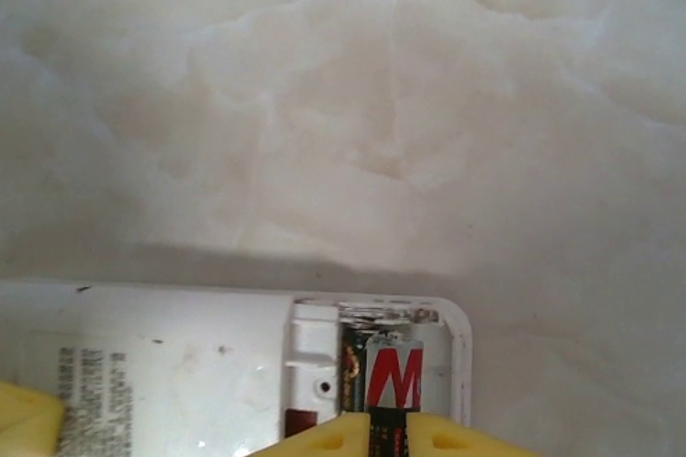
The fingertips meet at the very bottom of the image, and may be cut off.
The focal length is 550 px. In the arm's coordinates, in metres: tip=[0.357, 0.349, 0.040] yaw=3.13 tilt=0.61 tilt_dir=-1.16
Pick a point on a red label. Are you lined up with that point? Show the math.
Red label: at (395, 381)
Where the gripper would land, going straight down: (422, 408)
Error right in the picture ≈ 0.001 m
Error up in the picture ≈ 0.010 m
Picture right, in the arm's axes = (cos(yaw), sin(yaw)) = (cos(3.13), sin(3.13)) = (-1.000, 0.012)
Picture up, in the arm's axes = (-sin(yaw), cos(yaw)) = (-0.012, -1.000)
Move = error right × picture right + error up × picture up = 0.001 × (-1.000, 0.012) + 0.010 × (-0.012, -1.000) = (-0.001, -0.010) m
Goal = tip + move = (0.357, 0.349) + (-0.001, -0.010) = (0.356, 0.339) m
Length of the move = √((-0.001)² + (-0.010)²) = 0.010 m
Lined up (within 0.02 m)? 0.010 < 0.02, so yes
